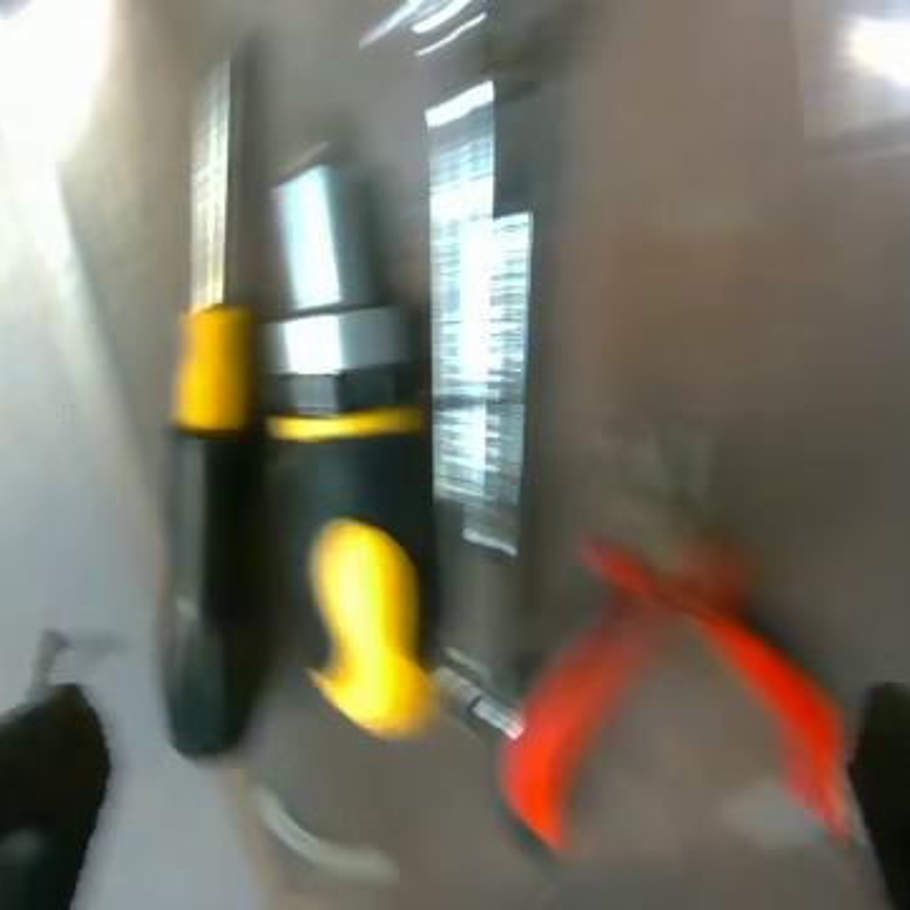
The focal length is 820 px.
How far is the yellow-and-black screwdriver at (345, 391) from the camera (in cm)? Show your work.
Real size ≈ 12.2 cm
Edge pixels: (325, 152), (374, 734)
Size in pixels = √((374 - 325)² + (734 - 152)²) = 584 px
Distance = focal length · real size / size in pixels = 820 · 12.2 / 584 = 17.1 cm
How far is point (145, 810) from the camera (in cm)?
21.6
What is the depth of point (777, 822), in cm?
21.3
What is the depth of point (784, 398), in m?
0.176
